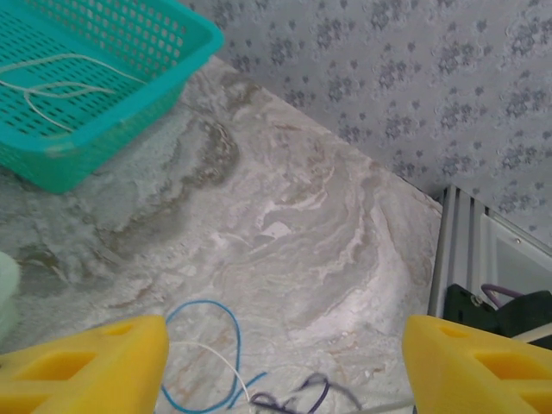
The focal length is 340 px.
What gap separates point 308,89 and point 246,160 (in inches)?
9.18

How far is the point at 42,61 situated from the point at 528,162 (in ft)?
2.214

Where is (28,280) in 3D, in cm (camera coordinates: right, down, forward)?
(-19.6, 5.7, 26.1)

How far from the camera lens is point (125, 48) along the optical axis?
421 mm

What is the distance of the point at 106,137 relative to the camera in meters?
0.292

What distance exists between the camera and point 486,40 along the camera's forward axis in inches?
17.35

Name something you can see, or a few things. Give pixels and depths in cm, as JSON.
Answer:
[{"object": "table", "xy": [285, 216], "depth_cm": 39.8}, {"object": "teal basket", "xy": [112, 125], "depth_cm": 24.8}]

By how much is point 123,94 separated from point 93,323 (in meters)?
0.277

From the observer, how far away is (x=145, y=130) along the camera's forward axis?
394mm

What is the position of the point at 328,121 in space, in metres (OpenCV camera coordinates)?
(0.086, -0.155, 0.607)

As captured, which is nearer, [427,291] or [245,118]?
[427,291]

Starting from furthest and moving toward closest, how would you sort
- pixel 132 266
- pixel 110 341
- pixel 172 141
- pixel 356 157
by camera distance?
pixel 356 157 → pixel 172 141 → pixel 132 266 → pixel 110 341

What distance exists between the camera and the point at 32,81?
36.9 centimetres

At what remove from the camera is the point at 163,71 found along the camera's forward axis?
42.0cm

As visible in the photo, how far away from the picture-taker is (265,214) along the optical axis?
1.277 ft

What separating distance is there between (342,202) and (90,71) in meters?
0.357

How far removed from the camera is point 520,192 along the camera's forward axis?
21.44 inches

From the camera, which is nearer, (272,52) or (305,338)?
(305,338)
